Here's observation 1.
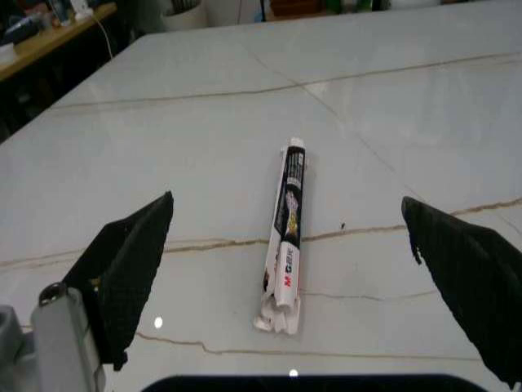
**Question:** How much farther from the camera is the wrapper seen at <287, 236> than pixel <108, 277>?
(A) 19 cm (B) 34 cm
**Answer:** A

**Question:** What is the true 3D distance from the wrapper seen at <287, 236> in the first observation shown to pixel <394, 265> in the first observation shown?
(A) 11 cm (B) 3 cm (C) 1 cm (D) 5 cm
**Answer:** A

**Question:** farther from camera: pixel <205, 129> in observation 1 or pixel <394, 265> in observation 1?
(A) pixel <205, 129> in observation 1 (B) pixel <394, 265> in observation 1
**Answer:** A

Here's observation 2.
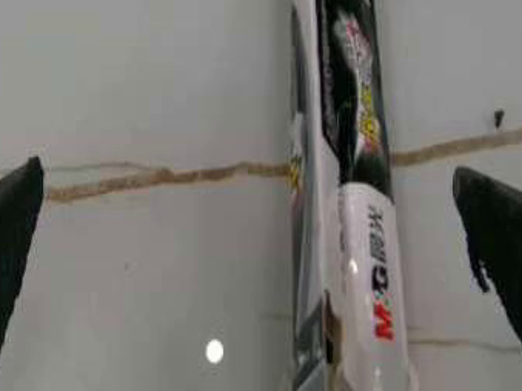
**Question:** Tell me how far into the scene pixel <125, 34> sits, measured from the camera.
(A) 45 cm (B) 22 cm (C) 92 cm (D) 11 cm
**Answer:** B

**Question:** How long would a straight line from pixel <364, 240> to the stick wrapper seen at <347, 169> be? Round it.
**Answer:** 2 cm

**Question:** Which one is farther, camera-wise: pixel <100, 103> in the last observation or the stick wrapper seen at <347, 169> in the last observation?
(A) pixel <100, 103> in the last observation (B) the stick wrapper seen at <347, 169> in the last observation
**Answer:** A

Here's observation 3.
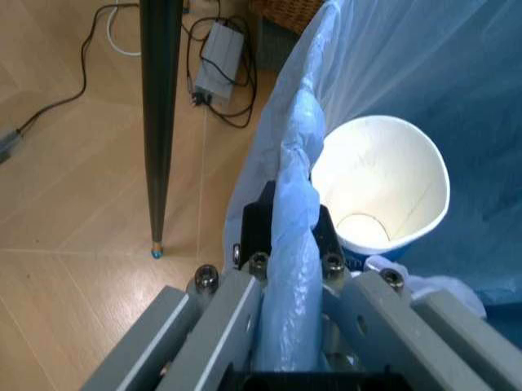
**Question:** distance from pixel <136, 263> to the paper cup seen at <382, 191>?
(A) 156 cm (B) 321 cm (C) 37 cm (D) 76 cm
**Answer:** D

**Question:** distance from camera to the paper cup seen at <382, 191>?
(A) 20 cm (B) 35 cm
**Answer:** A

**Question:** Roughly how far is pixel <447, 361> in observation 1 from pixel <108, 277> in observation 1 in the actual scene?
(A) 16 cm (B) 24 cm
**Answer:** B

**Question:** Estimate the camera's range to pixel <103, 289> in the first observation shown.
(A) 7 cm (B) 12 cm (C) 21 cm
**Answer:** A

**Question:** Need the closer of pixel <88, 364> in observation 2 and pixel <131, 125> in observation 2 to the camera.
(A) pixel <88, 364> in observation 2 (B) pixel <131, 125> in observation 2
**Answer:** A

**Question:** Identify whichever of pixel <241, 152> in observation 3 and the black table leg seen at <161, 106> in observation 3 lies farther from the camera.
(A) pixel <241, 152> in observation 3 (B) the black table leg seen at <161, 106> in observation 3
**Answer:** A

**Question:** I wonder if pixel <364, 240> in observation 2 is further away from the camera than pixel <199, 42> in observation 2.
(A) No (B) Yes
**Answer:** A

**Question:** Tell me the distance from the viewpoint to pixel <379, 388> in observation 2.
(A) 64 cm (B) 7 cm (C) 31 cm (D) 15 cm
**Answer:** D

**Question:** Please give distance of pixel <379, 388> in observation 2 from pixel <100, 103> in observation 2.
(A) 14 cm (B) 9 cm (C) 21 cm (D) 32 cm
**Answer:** A

